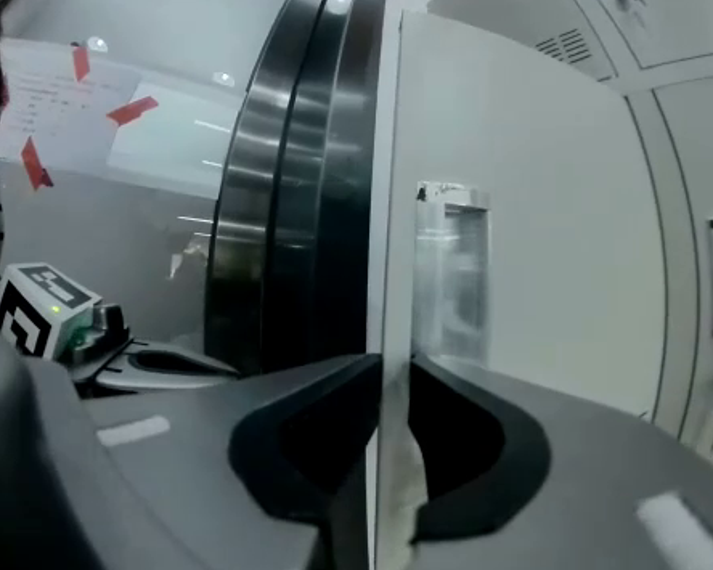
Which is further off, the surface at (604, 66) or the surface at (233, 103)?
the surface at (233, 103)
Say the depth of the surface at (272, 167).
42.3 cm
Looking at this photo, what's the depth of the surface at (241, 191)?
40.2 cm
